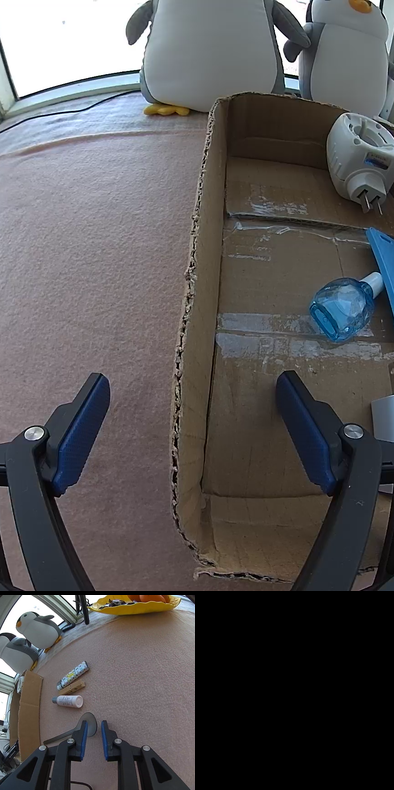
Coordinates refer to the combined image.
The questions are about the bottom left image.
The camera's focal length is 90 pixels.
> How far does the camera sit from the wooden clothespin located at [72, 689]? Measure in cm.
15.9
> What is the distance between the camera and the surface at [140, 689]? Measure in cm.
11.6
> Assess if the grey spoon located at [90, 725] is at a larger distance from the camera than the patterned lighter located at [73, 675]. Answer yes or no.
No.
> What's the camera's distance to the surface at [122, 690]? Measure in cm.
12.7
